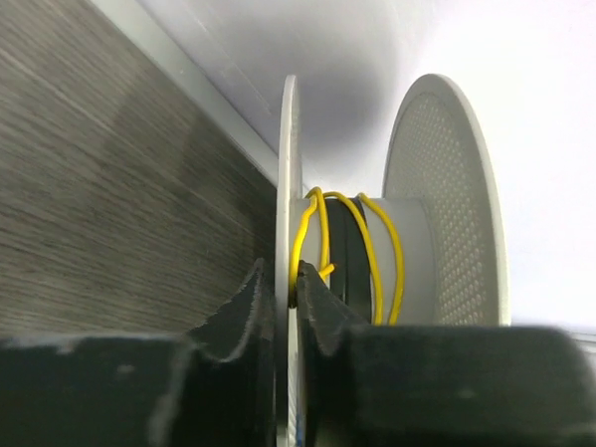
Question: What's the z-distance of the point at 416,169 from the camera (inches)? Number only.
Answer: 7.7

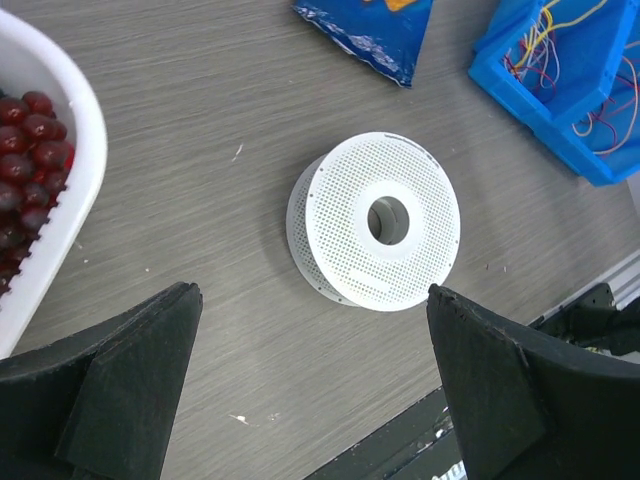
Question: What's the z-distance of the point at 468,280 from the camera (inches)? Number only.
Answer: 22.0

